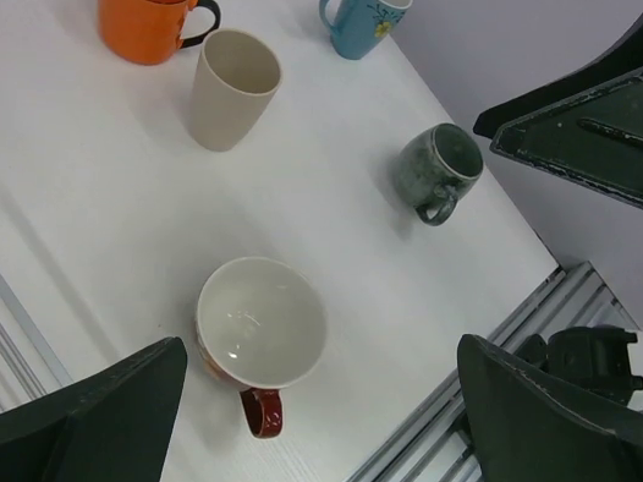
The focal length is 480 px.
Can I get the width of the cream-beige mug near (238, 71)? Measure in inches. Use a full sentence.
The estimated width of the cream-beige mug near (238, 71) is 2.7 inches.
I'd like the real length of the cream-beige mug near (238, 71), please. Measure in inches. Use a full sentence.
In the real world, the longest dimension of the cream-beige mug near (238, 71) is about 4.7 inches.
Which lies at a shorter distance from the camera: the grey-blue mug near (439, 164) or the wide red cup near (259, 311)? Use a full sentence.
Between the grey-blue mug near (439, 164) and the wide red cup near (259, 311), the one closer to the camera is the wide red cup.
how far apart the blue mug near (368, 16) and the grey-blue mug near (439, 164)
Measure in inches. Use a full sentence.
The distance from the blue mug near (368, 16) to the grey-blue mug near (439, 164) is 8.8 inches.
